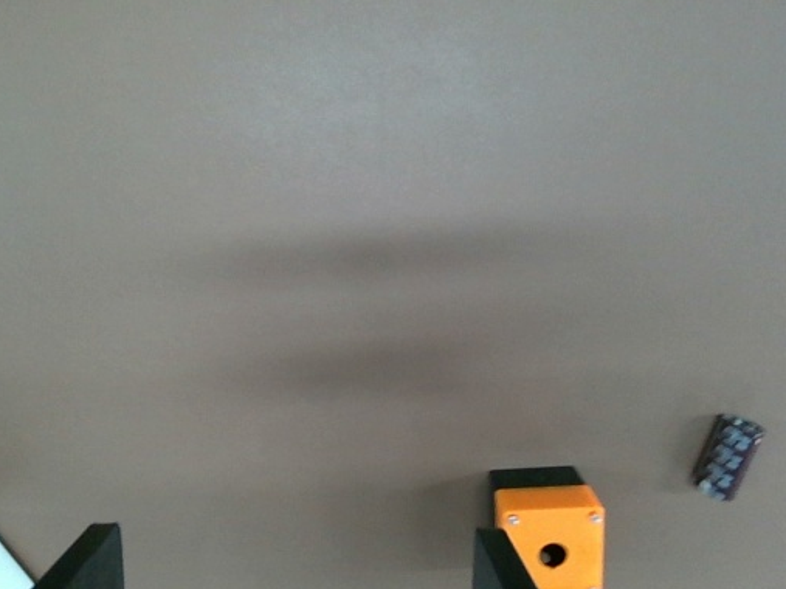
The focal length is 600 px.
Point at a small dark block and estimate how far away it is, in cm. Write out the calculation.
Pixel: (730, 456)
Edge pixels: (706, 495), (743, 417)
Size in pixels = √((743 - 706)² + (495 - 417)²) = 86 px
Actual size ≈ 6.8 cm
Distance = focal length × actual size / size in pixels = 600 × 6.8 / 86 = 47.4 cm
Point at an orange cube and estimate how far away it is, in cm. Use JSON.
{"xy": [551, 538], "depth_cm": 44.1}
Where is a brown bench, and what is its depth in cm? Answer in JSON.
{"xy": [307, 106], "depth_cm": 43.1}
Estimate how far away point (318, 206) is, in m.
0.449
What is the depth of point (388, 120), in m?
0.430
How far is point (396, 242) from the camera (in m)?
0.452
